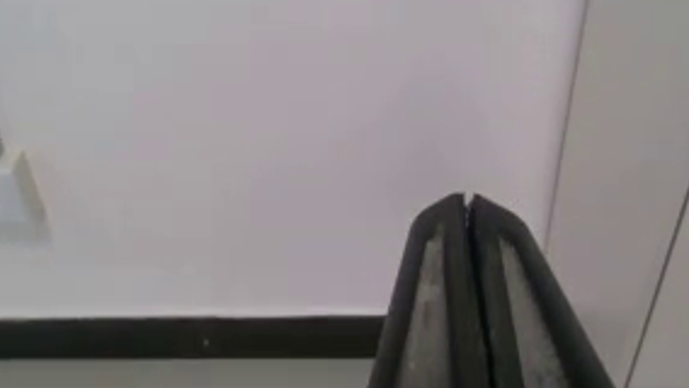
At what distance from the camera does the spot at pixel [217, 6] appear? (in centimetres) Roughly 57.6 centimetres.
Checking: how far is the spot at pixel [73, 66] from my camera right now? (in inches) Roughly 23.8 inches.
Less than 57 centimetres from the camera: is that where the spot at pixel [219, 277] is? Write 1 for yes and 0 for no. 0
